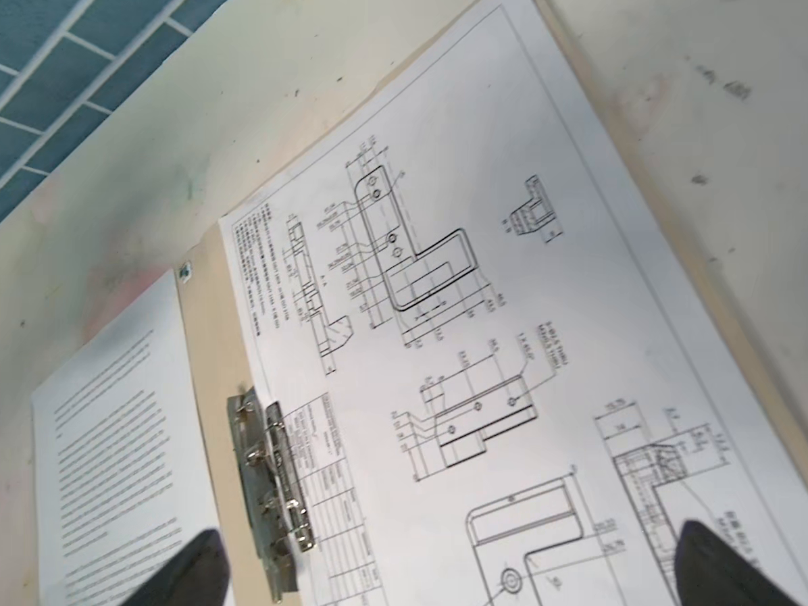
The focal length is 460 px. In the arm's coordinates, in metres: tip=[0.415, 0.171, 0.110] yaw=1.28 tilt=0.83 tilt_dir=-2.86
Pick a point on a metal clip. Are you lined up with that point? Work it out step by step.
Metal clip: pixel (269, 480)
Spot straight below the gripper: (562, 473)
Error right in the image ≈ -0.158 m
Error up in the image ≈ -0.016 m
Image right, in the arm's axes = (cos(yaw), sin(yaw)) = (cos(1.28), sin(1.28)) = (0.287, 0.958)
Image up, in the arm's axes = (-sin(yaw), cos(yaw)) = (-0.958, 0.287)
Move = error right × image right + error up × image up = -0.158 × (0.287, 0.958) + (-0.016) × (-0.958, 0.287) = (-0.030, -0.156) m
Goal = tip + move = (0.415, 0.171) + (-0.030, -0.156) = (0.385, 0.015) m
Length of the move = √((-0.030)² + (-0.156)²) = 0.159 m
Lined up (within 0.02 m)? 0.159 ≥ 0.02, so no
